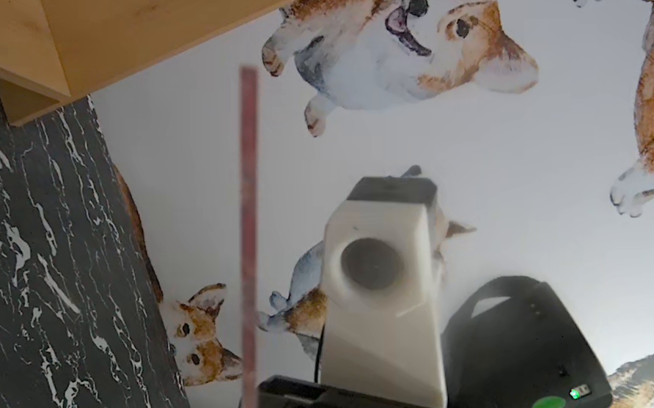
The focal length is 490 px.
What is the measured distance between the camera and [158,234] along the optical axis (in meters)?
0.715

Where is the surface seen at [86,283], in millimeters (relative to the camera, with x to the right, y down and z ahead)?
(-270, 82, 509)

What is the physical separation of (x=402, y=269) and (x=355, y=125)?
21.47 inches

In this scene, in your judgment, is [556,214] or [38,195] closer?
[38,195]

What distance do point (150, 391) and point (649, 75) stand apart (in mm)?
733

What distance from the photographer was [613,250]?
721mm

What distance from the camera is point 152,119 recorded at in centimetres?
71.5

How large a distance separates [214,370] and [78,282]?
0.295 metres

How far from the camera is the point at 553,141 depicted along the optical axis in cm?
72.4

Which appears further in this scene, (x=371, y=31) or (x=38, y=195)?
(x=371, y=31)

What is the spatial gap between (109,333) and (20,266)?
0.145m

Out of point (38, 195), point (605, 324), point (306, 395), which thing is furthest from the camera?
point (605, 324)

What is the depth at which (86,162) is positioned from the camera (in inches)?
23.66

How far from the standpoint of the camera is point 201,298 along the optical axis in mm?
720

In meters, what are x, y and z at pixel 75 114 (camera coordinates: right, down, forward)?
(-0.326, -0.107, 0.615)

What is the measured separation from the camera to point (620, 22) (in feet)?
2.375

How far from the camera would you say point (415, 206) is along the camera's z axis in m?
0.194

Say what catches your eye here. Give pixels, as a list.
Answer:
- pinkish ruler (249, 234)
